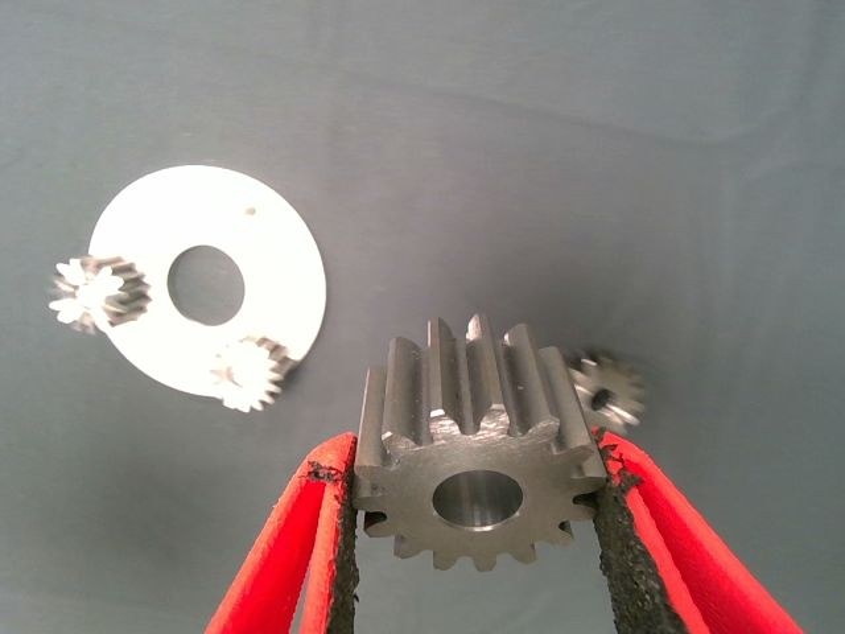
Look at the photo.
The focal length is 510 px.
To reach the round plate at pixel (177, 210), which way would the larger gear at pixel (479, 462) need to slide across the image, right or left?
left
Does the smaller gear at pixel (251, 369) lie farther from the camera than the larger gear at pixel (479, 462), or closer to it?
farther
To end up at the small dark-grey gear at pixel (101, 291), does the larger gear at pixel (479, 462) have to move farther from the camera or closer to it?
farther
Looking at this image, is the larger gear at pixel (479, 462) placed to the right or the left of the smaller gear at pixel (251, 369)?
right
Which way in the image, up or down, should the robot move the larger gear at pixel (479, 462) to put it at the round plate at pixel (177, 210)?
up
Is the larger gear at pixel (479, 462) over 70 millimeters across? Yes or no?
no
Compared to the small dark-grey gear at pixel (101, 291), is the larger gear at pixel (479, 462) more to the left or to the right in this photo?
right
